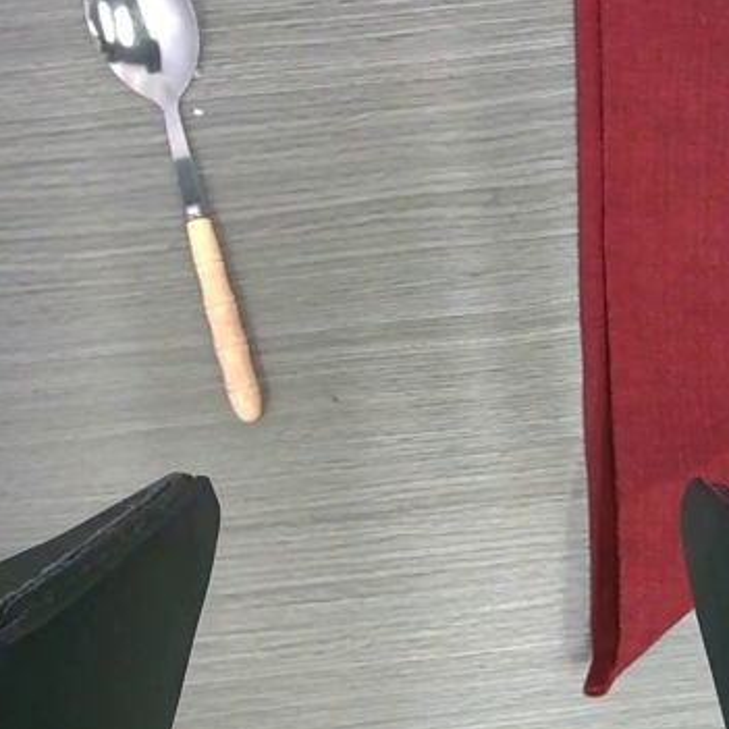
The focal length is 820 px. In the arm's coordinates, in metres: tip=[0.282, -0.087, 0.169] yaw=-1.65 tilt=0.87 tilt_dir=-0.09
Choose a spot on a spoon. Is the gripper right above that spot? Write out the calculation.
Spoon: at (138, 5)
Going straight down, the gripper lands at: (448, 442)
Gap right in the picture ≈ -0.105 m
Gap up in the picture ≈ 0.150 m
Picture right, in the arm's axes = (cos(yaw), sin(yaw)) = (cos(-1.65), sin(-1.65)) = (-0.079, -0.997)
Picture up, in the arm's axes = (-sin(yaw), cos(yaw)) = (0.997, -0.079)
Move = gap right × picture right + gap up × picture up = -0.105 × (-0.079, -0.997) + 0.150 × (0.997, -0.079) = (0.158, 0.093) m
Target = tip + move = (0.282, -0.087) + (0.158, 0.093) = (0.440, 0.006) m
Distance to move = √(0.158² + 0.093²) = 0.183 m
Lined up (within 0.02 m)? 0.183 ≥ 0.02, so no
